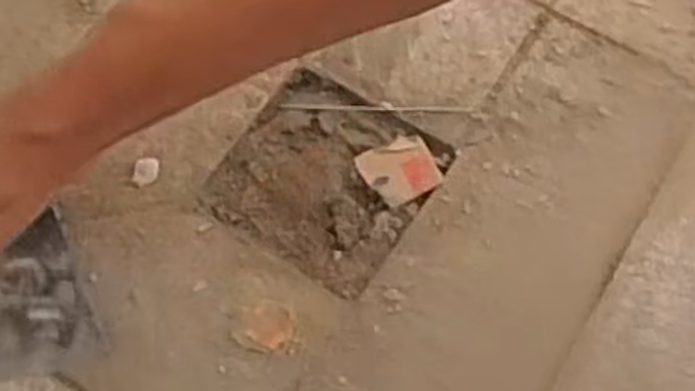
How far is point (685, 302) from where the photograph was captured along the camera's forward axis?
1.568 ft

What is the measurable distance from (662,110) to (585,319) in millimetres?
132

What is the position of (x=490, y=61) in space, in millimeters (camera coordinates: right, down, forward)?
(83, -78, 546)

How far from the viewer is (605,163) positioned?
0.512 meters

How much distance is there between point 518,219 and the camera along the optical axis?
505 millimetres

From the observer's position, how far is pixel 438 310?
1.585 feet

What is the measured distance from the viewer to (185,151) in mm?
523

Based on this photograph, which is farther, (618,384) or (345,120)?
(345,120)

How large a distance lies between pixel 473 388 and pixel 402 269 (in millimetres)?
73

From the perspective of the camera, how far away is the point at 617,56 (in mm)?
541

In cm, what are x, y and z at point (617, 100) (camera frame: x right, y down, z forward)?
(15.3, -5.4, 53.0)

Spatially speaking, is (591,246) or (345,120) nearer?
(591,246)

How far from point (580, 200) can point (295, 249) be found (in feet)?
0.510

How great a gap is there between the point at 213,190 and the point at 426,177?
0.117m

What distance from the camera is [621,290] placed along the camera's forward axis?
481 millimetres

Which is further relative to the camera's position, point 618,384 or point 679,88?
point 679,88

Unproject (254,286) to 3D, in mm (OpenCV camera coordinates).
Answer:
(-48, 47, 494)

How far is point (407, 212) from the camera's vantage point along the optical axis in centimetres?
51.8

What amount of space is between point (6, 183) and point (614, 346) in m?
0.291

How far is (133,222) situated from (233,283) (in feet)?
0.207

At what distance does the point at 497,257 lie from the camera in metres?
0.496
